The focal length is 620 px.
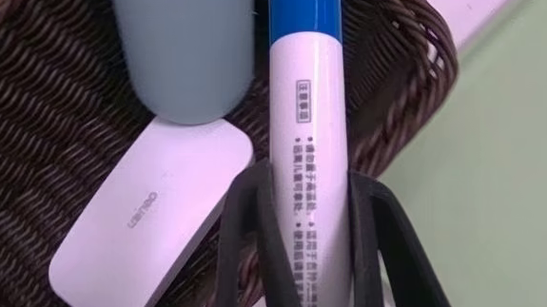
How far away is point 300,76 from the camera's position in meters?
0.122

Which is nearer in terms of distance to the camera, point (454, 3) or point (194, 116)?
point (194, 116)

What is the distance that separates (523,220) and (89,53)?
0.858ft

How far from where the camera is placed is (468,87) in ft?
1.194

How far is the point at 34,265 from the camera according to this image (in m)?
0.370

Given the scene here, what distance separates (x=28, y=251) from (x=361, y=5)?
0.246 m

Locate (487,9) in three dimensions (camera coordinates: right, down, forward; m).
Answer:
(0.129, -0.086, 0.379)

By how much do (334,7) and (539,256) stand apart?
252 millimetres

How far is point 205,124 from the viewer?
1.127 ft

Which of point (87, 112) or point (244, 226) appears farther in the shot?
point (87, 112)

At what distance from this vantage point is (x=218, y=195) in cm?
32.6

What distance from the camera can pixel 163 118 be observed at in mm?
341

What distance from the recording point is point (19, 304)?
0.362 meters

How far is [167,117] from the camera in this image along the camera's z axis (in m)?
0.337

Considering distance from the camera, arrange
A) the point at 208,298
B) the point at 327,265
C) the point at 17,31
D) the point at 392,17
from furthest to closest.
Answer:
the point at 17,31 > the point at 392,17 > the point at 208,298 > the point at 327,265

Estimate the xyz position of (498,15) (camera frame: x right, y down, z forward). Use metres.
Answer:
(0.132, -0.080, 0.370)

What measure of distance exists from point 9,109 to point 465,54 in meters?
0.263
